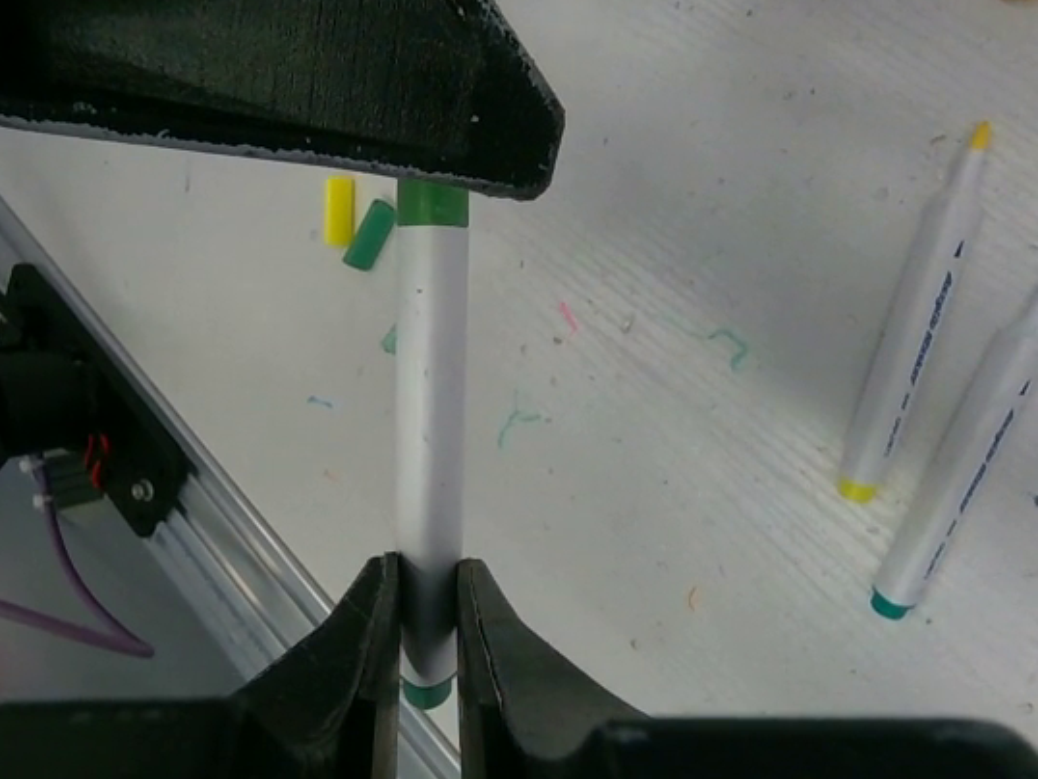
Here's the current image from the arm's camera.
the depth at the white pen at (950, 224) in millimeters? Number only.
211
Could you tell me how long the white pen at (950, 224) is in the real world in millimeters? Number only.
112
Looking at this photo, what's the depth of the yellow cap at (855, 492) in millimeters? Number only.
236
